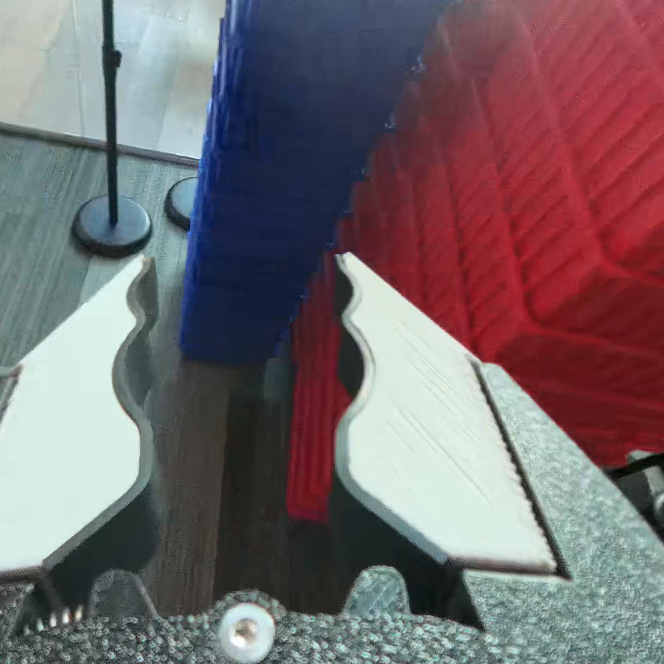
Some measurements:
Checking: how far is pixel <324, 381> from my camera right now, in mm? 1147 mm
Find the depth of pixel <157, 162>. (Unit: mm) 1722 mm
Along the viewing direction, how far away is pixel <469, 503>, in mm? 75 mm
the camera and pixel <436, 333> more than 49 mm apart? yes
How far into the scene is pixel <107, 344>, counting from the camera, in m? 0.093 m
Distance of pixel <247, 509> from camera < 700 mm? no
